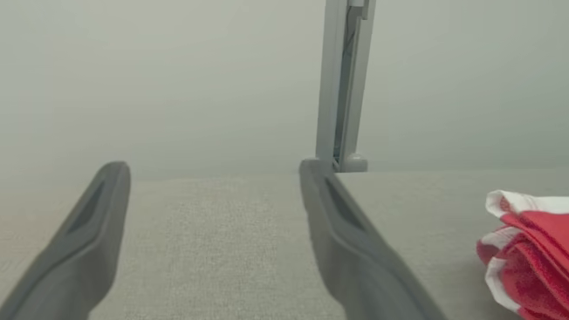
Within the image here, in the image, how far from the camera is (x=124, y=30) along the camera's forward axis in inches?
22.94

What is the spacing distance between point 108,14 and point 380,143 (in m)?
0.477

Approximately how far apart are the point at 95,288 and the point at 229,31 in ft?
1.871

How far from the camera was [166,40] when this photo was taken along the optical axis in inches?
23.59

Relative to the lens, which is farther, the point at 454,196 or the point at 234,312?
the point at 454,196

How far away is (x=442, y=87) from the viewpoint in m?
0.700

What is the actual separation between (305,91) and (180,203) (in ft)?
1.125

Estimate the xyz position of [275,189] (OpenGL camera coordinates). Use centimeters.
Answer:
(-1.0, -2.8, -41.2)

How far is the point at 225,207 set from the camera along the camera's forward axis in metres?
0.382

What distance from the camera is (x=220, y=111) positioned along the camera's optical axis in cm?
66.6

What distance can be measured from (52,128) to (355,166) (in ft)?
1.652

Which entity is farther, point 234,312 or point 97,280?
point 234,312

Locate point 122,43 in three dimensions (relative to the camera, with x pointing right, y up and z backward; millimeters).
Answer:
(-237, 170, -592)

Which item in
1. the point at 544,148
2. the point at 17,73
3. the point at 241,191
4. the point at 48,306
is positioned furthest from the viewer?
the point at 544,148

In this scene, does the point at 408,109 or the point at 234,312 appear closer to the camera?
the point at 234,312

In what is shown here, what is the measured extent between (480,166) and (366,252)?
75.9 centimetres

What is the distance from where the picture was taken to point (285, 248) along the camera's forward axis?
1.088 ft

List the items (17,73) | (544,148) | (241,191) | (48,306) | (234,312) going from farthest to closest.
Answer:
1. (544,148)
2. (17,73)
3. (241,191)
4. (234,312)
5. (48,306)

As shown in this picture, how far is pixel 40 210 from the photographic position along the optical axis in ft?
1.228

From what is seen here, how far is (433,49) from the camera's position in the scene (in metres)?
0.668

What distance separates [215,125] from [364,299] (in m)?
0.616

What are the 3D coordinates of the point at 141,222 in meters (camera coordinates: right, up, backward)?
(-0.122, -0.055, -0.360)

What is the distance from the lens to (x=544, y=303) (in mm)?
232
